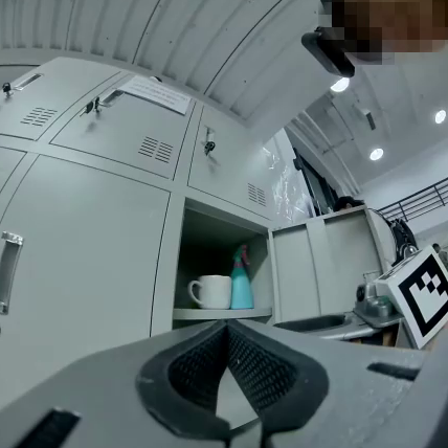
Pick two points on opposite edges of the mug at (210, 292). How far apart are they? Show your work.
True size ≈ 12.0 cm
Edges: (188, 292), (230, 292)
Size in pixels = 230 − 188 = 42 px
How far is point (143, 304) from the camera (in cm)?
20.5
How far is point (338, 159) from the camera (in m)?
4.069
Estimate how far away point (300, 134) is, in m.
3.526
